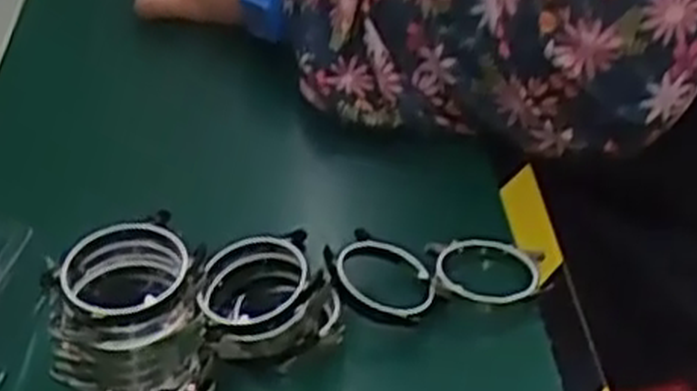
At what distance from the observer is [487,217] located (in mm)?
521

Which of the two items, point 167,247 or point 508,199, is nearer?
point 167,247

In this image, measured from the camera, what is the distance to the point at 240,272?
1.391 ft

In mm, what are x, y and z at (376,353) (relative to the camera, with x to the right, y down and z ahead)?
(12, 67, 420)

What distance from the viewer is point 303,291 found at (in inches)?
15.37

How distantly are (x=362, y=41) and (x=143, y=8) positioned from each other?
0.178m

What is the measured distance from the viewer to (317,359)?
0.415 meters

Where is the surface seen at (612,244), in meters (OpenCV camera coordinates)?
(0.181, 0.034, 0.682)

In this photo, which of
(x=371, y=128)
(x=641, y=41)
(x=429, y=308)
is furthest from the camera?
(x=371, y=128)

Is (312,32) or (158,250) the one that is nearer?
(158,250)

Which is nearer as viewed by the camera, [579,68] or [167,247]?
[167,247]

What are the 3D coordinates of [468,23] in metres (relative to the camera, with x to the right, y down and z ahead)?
(0.063, -0.090, 0.524)

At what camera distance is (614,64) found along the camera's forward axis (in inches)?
19.00

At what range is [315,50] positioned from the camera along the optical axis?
21.47 inches

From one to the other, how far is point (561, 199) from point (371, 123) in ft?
0.514

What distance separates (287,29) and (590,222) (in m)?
0.238

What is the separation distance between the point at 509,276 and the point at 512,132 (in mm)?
88

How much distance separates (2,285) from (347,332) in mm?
160

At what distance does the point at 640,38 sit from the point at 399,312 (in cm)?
18.3

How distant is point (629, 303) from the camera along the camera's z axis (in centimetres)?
72.6

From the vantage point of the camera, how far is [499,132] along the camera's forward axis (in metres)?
0.521

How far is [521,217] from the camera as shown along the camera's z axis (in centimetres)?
51.2

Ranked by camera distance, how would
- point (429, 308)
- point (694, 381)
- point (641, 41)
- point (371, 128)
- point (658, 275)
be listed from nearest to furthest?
point (429, 308)
point (641, 41)
point (371, 128)
point (658, 275)
point (694, 381)
